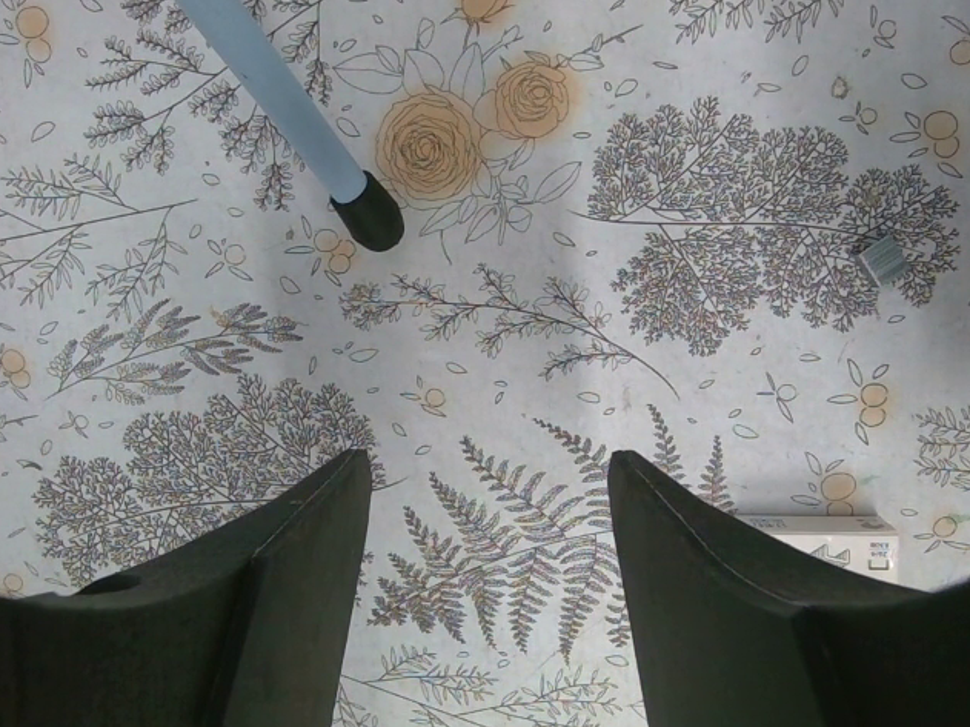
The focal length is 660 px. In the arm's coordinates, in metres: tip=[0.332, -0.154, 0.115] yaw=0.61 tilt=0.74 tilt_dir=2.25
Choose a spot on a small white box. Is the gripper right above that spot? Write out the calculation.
Small white box: at (850, 541)
Going straight down, the gripper lands at: (514, 385)
Gap right in the picture ≈ 0.122 m
Gap up in the picture ≈ -0.052 m
Picture right, in the arm's axes = (cos(yaw), sin(yaw)) = (cos(0.61), sin(0.61)) = (0.820, 0.573)
Picture up, in the arm's axes = (-sin(yaw), cos(yaw)) = (-0.573, 0.820)
Move = gap right × picture right + gap up × picture up = 0.122 × (0.820, 0.573) + (-0.052) × (-0.573, 0.820) = (0.130, 0.027) m
Target = tip + move = (0.332, -0.154) + (0.130, 0.027) = (0.462, -0.127) m
Distance to move = √(0.130² + 0.027²) = 0.133 m
Lined up (within 0.02 m)? 0.133 ≥ 0.02, so no
